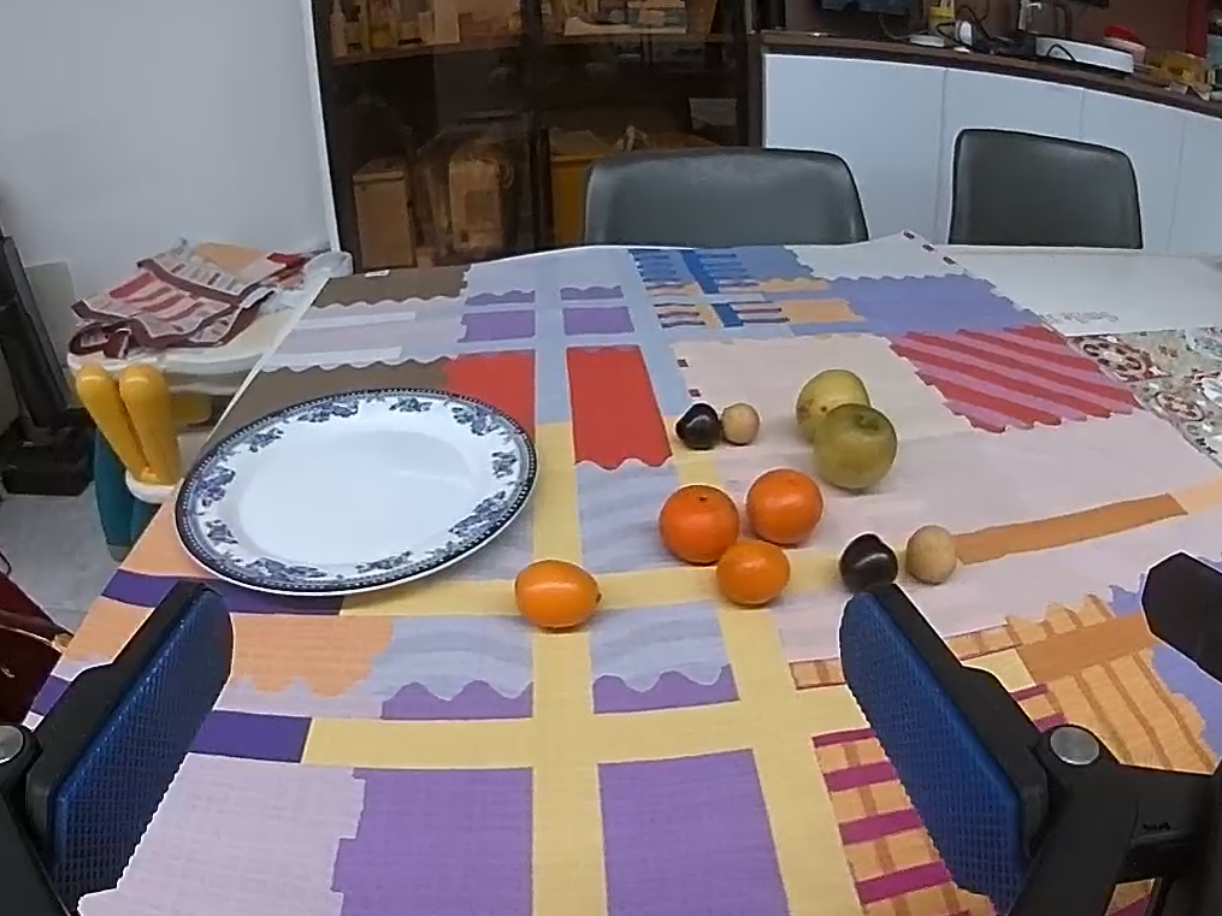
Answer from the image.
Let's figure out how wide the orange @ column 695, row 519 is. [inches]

1.6 inches.

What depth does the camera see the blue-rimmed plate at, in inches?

17.1 inches.

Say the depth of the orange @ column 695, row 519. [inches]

13.9 inches.

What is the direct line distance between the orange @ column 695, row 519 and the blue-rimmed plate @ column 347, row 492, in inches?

8.2 inches.

